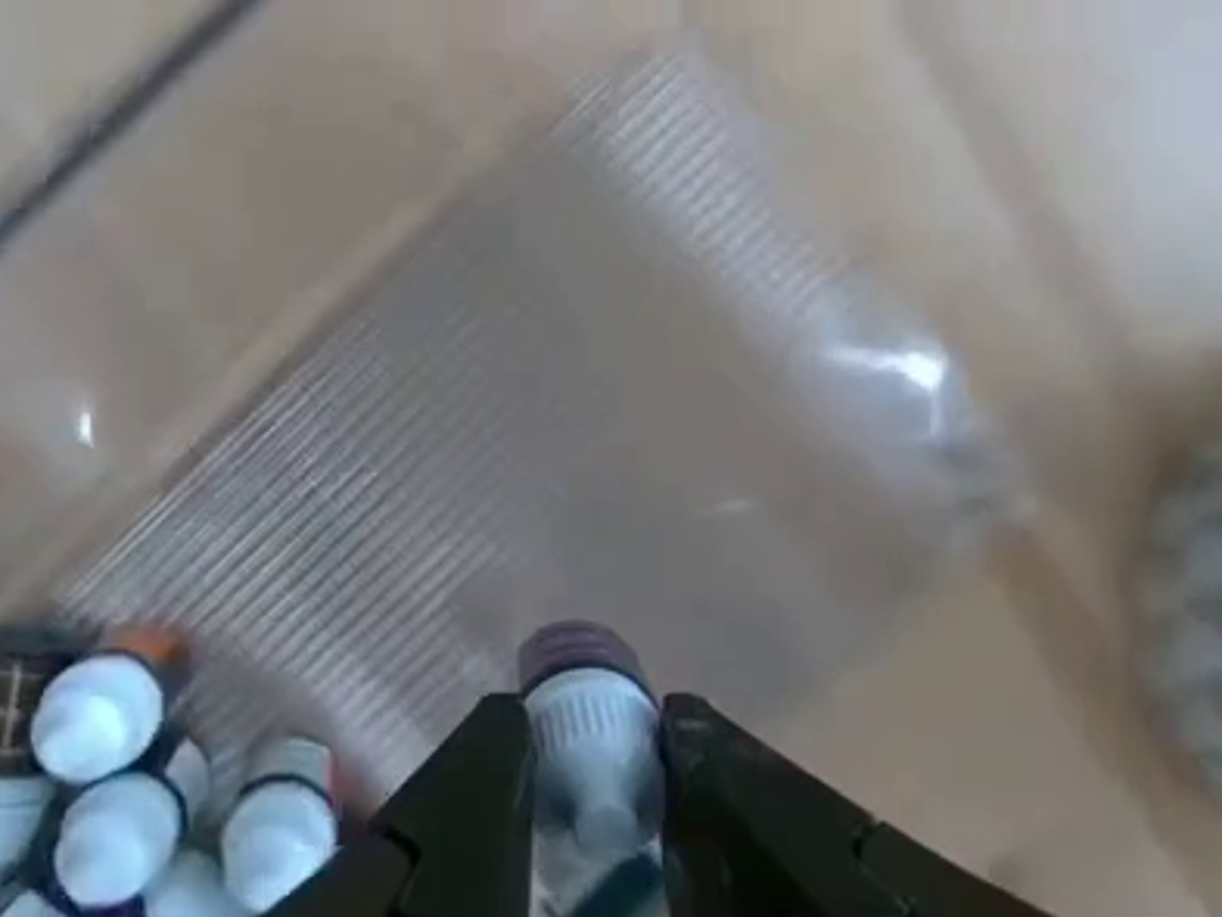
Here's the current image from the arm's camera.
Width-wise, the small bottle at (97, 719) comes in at 0.016 m.
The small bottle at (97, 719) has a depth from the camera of 0.153 m.
